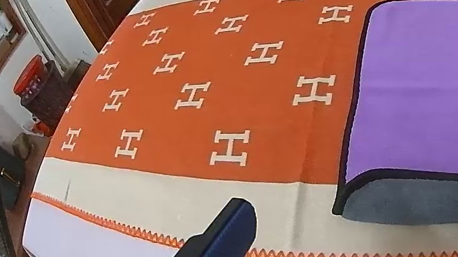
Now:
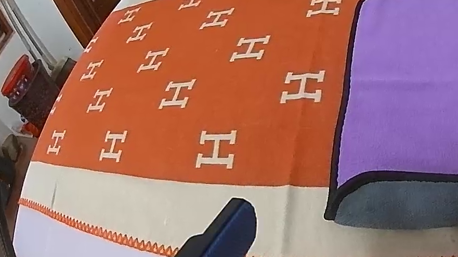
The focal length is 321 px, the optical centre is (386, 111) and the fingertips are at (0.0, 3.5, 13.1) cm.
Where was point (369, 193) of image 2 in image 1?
[376, 190]
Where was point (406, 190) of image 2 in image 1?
[411, 188]
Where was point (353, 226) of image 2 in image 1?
[360, 221]
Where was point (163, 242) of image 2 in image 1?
[176, 235]
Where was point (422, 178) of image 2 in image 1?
[426, 176]
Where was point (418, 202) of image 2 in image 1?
[423, 200]
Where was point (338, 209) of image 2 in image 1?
[346, 205]
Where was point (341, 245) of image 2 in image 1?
[348, 239]
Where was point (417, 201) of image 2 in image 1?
[421, 199]
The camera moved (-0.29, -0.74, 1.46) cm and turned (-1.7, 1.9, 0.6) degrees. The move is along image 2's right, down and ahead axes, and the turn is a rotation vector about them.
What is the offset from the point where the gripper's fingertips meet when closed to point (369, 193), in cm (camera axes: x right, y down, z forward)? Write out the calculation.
Same point in image 1: (376, 190)
Lens distortion: small
With the camera's turn undone = (376, 190) rotated by (1.7, -1.9, -0.6) degrees = (366, 180)
Shift in y = 180 − 193 = -13 px
Pixels from centre = 180 − 111 = 69 px
Depth = (focal length × move down − pixels from centre × move ahead) ÷ shift = (321 × (-0.74) − 69 × 1.46) ÷ (-13) = (-237.54 − 100.74) ÷ (-13) = -338.28 ÷ (-13) = 26.0 cm
Right of the camera ≈ -1.4 cm
Down from the camera ≈ 6.9 cm
From the fingertips = (right, down, depth) − fingertips = (-1.4, 6.9, 26.0) − (0.0, 3.5, 13.1) = (-1.4, 3.4, 12.9) cm
Would the fingertips close on that exact spot? no
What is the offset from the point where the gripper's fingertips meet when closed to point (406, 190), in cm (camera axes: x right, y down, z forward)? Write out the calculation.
Same point in image 1: (411, 188)
Lens distortion: too large to triangulate
Estimated depth ≈ 25.7 cm
Right of the camera ≈ 1.6 cm
Down from the camera ≈ 6.5 cm
From the fingertips = (right, down, depth) − fingertips = (1.6, 6.5, 25.7) − (0.0, 3.5, 13.1) = (1.6, 3.0, 12.6) cm
Would the fingertips close on that exact spot? no
